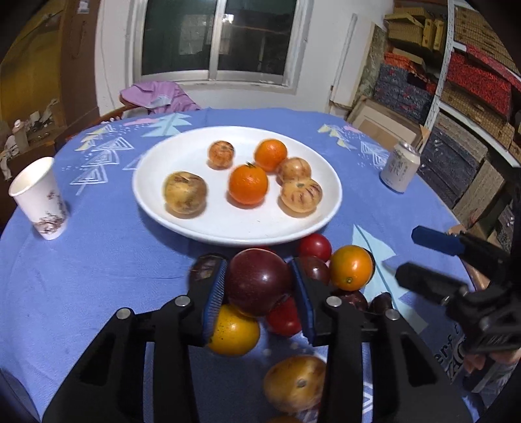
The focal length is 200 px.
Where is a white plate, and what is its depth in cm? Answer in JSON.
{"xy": [223, 224], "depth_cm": 19.9}
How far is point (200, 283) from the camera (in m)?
0.092
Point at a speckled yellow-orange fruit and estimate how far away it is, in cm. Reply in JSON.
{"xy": [236, 335], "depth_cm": 9.6}
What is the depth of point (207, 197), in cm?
22.5
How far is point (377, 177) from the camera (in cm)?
35.4
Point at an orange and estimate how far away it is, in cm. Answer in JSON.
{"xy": [270, 153], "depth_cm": 25.3}
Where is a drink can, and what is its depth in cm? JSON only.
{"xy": [402, 165], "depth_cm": 28.9}
